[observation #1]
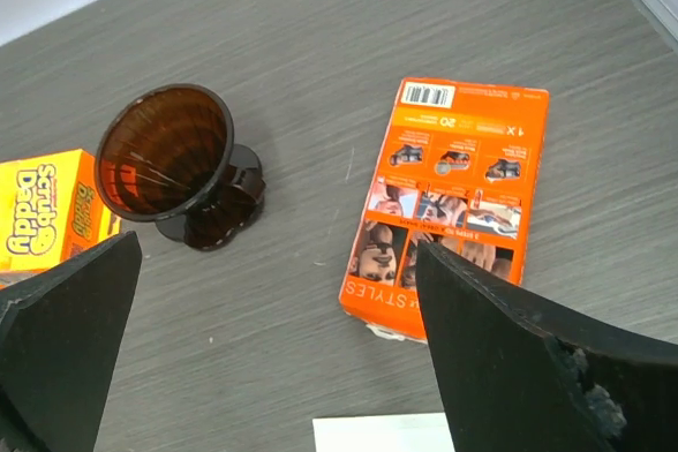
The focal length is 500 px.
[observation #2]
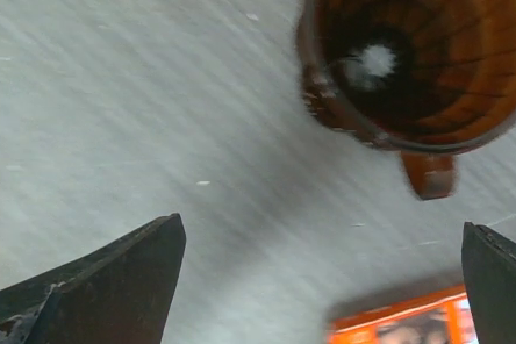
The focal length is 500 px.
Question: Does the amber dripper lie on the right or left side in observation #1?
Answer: left

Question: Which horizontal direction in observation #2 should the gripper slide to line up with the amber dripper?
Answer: right

